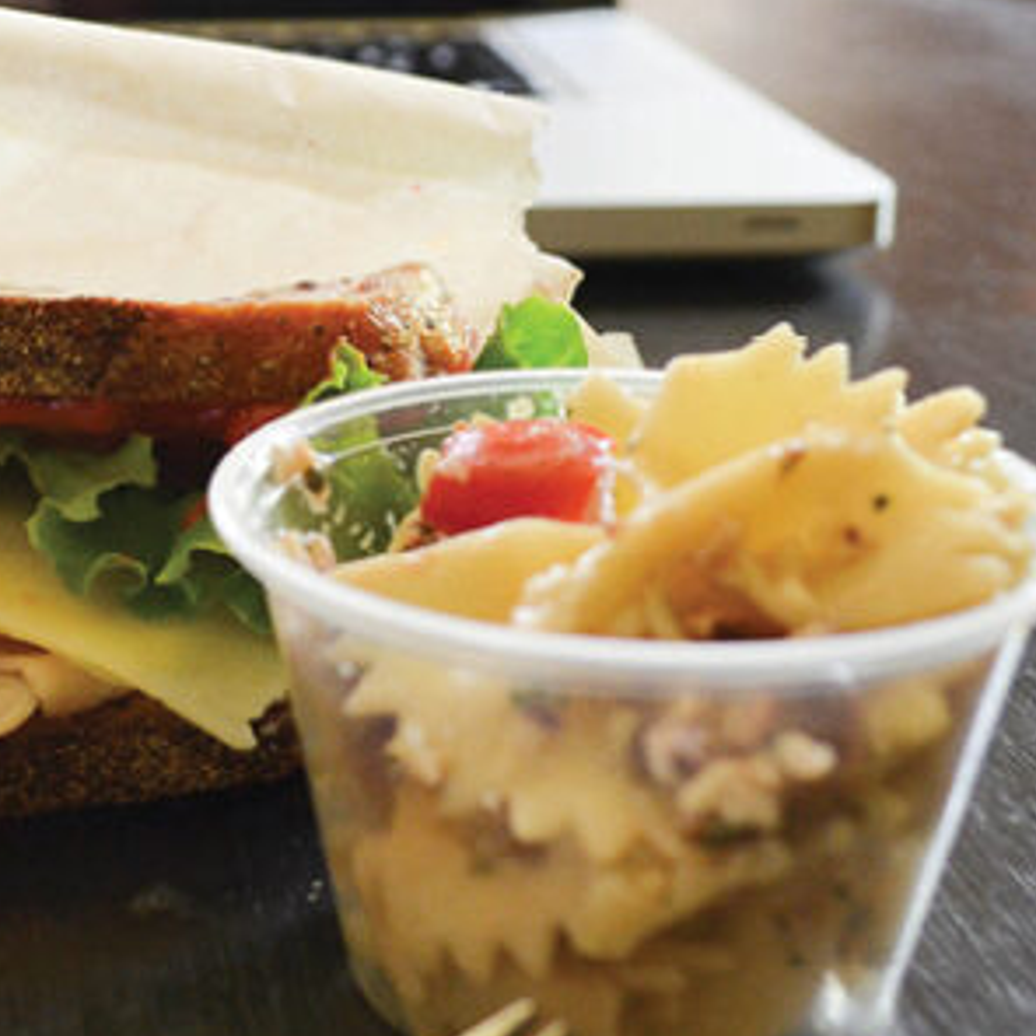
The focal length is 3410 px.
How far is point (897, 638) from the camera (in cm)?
26.3
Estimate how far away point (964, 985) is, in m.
0.29
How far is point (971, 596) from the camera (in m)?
0.27
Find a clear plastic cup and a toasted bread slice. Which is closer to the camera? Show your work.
Clear plastic cup: pixel (617, 771), depth: about 26.6 cm
Toasted bread slice: pixel (134, 344), depth: about 33.2 cm
Comparison: 26.6 < 33.2
Closer: clear plastic cup
